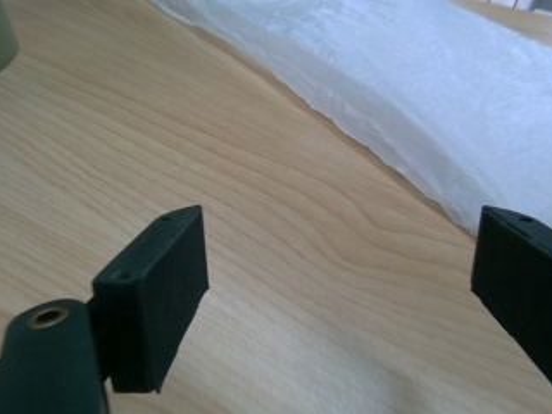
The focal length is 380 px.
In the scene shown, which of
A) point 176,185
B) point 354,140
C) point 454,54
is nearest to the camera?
point 176,185

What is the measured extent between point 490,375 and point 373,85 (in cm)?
20.1

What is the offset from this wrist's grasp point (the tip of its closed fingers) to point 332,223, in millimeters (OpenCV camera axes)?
(9, 1, 64)

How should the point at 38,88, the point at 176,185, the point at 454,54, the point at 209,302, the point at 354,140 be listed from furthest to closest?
1. the point at 454,54
2. the point at 38,88
3. the point at 354,140
4. the point at 176,185
5. the point at 209,302

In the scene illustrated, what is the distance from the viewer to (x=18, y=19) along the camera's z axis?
35.0 centimetres

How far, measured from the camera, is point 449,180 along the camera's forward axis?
0.185 m

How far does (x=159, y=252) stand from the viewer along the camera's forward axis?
0.076m

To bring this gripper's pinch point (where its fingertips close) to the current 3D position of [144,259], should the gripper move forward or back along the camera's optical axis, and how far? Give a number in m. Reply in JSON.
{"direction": "back", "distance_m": 0.038}

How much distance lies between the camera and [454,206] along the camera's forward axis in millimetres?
175

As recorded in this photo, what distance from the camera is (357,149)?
0.213 metres

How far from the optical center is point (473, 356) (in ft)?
0.427

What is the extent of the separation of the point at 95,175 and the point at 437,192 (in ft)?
0.574

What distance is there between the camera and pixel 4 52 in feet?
0.908

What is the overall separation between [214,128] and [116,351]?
17.5 centimetres

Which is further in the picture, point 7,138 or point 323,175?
point 7,138

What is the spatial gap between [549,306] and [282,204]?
0.127 m

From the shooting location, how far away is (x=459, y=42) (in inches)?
12.43

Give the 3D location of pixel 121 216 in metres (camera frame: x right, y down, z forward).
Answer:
(-0.071, 0.004, 0.180)

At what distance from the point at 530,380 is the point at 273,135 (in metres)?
0.170

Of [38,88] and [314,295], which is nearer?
[314,295]

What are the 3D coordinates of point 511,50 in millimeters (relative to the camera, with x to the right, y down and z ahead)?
(202, -134, 304)

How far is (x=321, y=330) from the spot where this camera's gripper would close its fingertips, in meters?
0.048

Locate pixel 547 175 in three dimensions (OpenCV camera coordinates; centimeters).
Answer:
(14.8, -1.7, 19.2)

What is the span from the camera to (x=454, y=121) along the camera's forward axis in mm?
229

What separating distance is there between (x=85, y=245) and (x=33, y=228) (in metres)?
0.028

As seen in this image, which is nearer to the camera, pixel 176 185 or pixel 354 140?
pixel 176 185

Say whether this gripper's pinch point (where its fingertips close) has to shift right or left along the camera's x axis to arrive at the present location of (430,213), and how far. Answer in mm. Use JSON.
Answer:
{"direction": "right", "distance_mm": 58}
